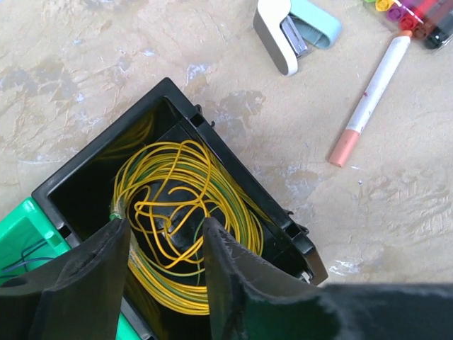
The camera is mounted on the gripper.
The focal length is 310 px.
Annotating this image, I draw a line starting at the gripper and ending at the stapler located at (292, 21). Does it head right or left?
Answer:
right
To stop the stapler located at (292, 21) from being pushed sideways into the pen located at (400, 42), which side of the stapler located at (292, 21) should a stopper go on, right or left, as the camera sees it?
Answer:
right
